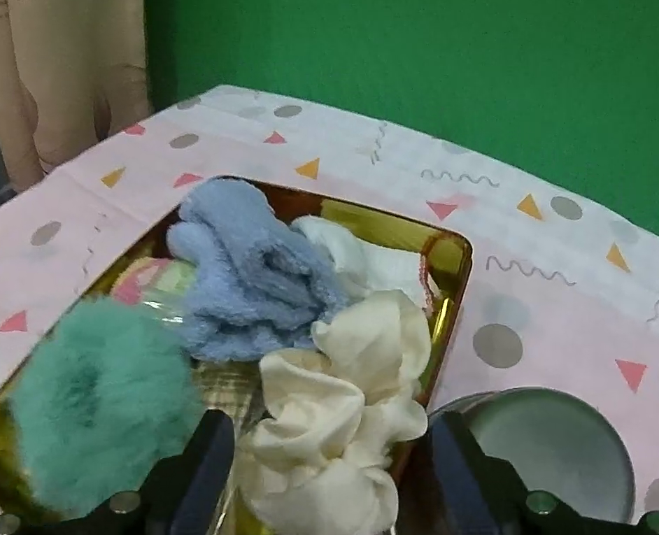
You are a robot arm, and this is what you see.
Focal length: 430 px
(1) Is pixel (485, 275) more remote from the camera than pixel (284, 147)?
Solution: no
(2) What is the distance between pixel (284, 147) and pixel (485, 275), measured point to point in cm? A rough figure will do.
Solution: 23 cm
(3) Which has the larger depth value, pixel (57, 203) or pixel (643, 421)?
Solution: pixel (57, 203)
(4) Camera distance of pixel (588, 73) in cm? A rough figure will do.
Solution: 30 cm
